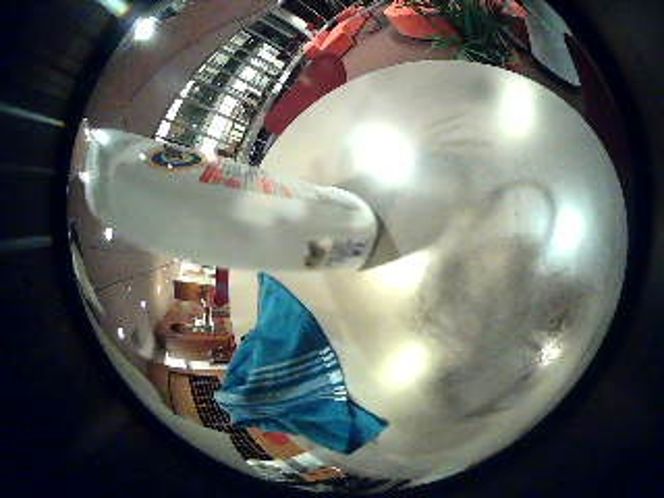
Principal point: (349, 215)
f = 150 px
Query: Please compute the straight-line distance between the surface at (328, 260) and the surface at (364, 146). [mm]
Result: 123 mm
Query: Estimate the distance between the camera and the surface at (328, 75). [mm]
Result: 452 mm
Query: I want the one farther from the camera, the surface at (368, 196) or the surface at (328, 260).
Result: the surface at (368, 196)
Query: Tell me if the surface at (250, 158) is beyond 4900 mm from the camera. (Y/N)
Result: N
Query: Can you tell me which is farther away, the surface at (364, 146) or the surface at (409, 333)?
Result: the surface at (364, 146)
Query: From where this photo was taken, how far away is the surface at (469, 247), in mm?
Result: 80 mm
